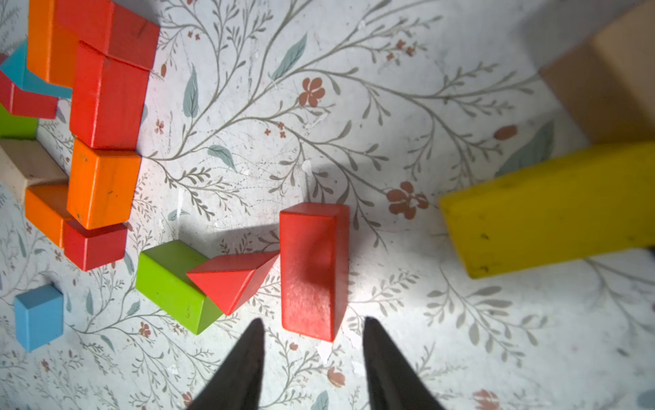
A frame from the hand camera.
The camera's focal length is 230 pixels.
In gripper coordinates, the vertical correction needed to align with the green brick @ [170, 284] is 2.4 centimetres down.
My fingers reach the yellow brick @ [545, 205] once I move 7.9 centimetres to the right, 5.1 centimetres up and 0.9 centimetres forward.
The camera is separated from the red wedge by 13.3 centimetres.
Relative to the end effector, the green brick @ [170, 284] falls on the left.
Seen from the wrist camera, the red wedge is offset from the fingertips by 5.1 centimetres to the left.
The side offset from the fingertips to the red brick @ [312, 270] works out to 0.3 centimetres to the left.
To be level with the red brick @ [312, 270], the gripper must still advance 2.3 centimetres.
